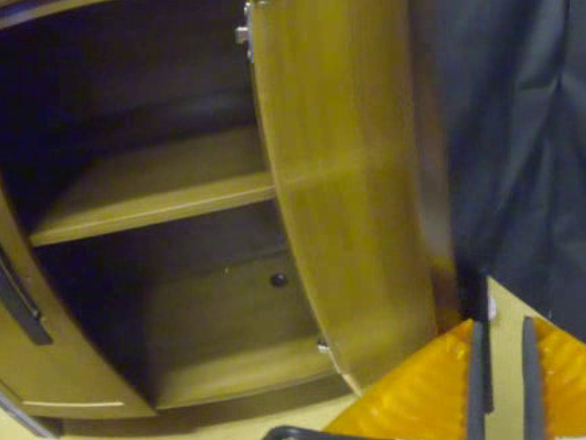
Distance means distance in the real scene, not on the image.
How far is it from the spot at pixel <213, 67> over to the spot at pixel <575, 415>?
71.0 centimeters
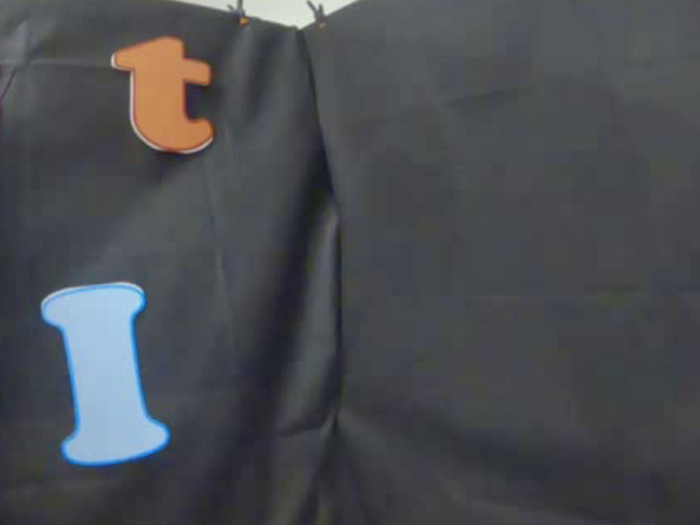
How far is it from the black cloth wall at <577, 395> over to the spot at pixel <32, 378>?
74.0 centimeters
